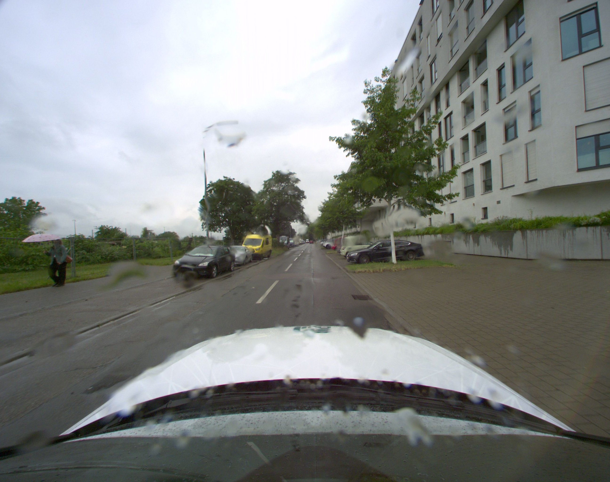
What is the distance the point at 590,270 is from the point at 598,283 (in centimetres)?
240

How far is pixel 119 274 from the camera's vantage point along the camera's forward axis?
11.9 m

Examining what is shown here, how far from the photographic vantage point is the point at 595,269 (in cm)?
775

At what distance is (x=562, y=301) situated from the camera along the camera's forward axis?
15.6 feet

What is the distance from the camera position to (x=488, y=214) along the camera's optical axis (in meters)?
17.1

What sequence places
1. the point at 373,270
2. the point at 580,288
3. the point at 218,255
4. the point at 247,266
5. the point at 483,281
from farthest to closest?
the point at 247,266 → the point at 218,255 → the point at 373,270 → the point at 483,281 → the point at 580,288

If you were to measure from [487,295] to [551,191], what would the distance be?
1357 centimetres

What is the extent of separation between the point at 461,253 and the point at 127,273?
20.5m

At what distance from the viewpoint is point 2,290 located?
7691 mm

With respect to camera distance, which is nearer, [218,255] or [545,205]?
[218,255]

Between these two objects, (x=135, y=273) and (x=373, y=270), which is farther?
(x=135, y=273)

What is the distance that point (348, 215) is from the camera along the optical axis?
92.5 ft

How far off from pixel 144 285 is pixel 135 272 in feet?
15.4

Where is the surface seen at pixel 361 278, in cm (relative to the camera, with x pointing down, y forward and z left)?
(153, 911, -207)

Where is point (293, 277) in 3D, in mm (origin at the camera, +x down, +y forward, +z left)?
(1599, 9845, 666)

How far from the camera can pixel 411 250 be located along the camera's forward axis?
14089mm

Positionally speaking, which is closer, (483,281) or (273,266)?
(483,281)

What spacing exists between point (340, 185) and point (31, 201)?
77066 mm

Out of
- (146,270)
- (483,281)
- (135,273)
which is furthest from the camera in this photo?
(146,270)

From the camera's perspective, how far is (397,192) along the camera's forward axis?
10474 mm

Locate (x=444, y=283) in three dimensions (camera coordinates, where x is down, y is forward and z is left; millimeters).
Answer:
(1384, 7374, -4358)

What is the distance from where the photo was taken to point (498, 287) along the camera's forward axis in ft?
20.5

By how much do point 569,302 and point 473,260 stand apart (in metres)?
7.97
